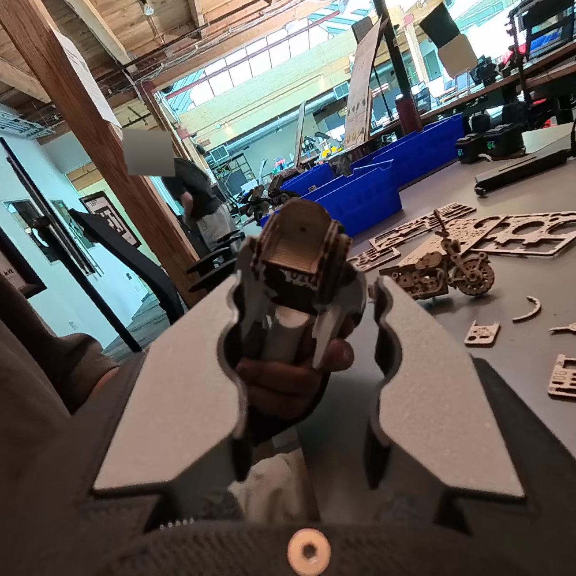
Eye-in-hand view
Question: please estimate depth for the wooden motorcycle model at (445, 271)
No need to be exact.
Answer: ~35cm

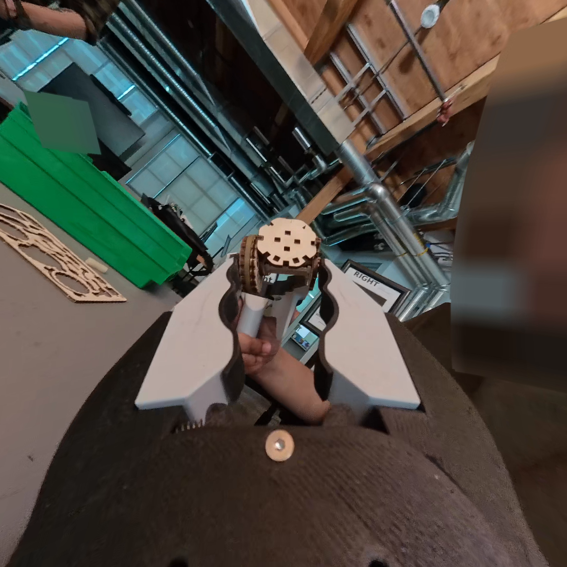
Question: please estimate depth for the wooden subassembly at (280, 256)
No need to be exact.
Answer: ~13cm

